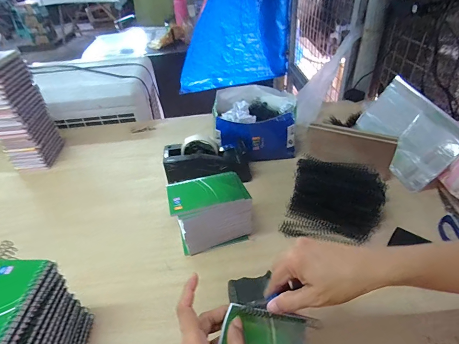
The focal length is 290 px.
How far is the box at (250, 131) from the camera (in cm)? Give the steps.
Opposite edges: (214, 121), (294, 121)
True size ≈ 22.2 cm
Size in pixels = 294 - 214 = 80 px
Distance = focal length × true size / size in pixels = 290 × 22.2 / 80 = 80.5 cm
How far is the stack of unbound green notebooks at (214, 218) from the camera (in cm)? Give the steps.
Opposite edges: (171, 215), (246, 188)
True size ≈ 15.4 cm
Size in pixels = √((246 - 171)² + (215 - 188)²) = 80 px
Distance = focal length × true size / size in pixels = 290 × 15.4 / 80 = 55.8 cm
